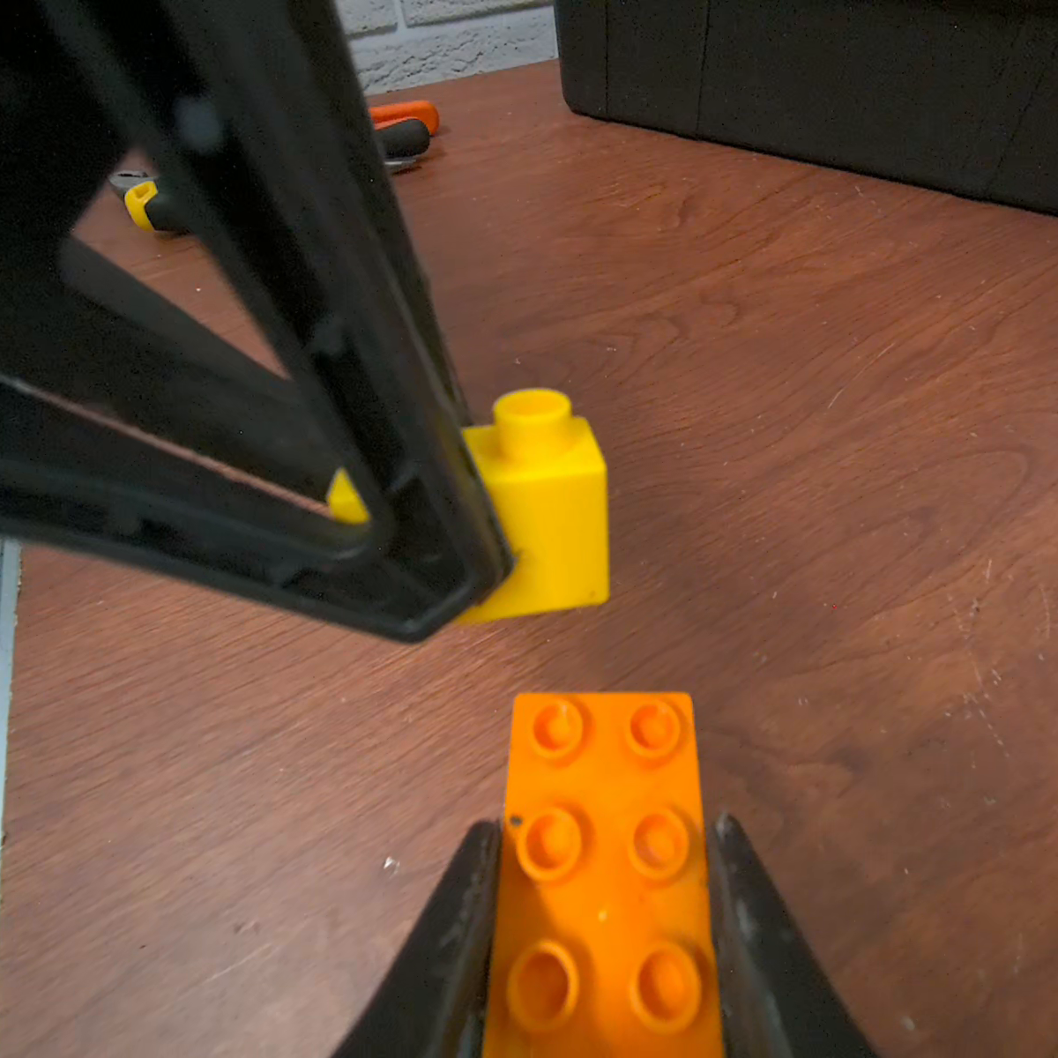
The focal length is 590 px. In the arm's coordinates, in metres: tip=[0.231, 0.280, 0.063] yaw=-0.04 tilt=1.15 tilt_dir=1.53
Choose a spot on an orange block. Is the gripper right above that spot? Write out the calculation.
Orange block: pixel (600, 982)
Going straight down, the gripper lands at: (614, 857)
Error right in the picture ≈ -0.001 m
Error up in the picture ≈ -0.016 m
Picture right, in the arm's axes = (cos(yaw), sin(yaw)) = (cos(-0.04), sin(-0.04)) = (0.999, -0.040)
Picture up, in the arm's axes = (-sin(yaw), cos(yaw)) = (0.040, 0.999)
Move = error right × picture right + error up × picture up = -0.001 × (0.999, -0.040) + (-0.016) × (0.040, 0.999) = (-0.002, -0.016) m
New position = tip + move = (0.231, 0.280) + (-0.002, -0.016) = (0.229, 0.264) m
Distance to move = √((-0.002)² + (-0.016)²) = 0.016 m
Lined up (within 0.02 m)? 0.016 < 0.02, so yes
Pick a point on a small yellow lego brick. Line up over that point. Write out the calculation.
Small yellow lego brick: pixel (536, 453)
Going straight down, the gripper lands at: (614, 857)
Error right in the picture ≈ -0.010 m
Error up in the picture ≈ 0.031 m
Picture right, in the arm's axes = (cos(yaw), sin(yaw)) = (cos(-0.04), sin(-0.04)) = (0.999, -0.040)
Picture up, in the arm's axes = (-sin(yaw), cos(yaw)) = (0.040, 0.999)
Move = error right × picture right + error up × picture up = -0.010 × (0.999, -0.040) + 0.031 × (0.040, 0.999) = (-0.009, 0.031) m
New position = tip + move = (0.231, 0.280) + (-0.009, 0.031) = (0.222, 0.311) m
Distance to move = √((-0.009)² + 0.031²) = 0.032 m
Lined up before the move (within 0.02 m)? 0.032 ≥ 0.02, so no
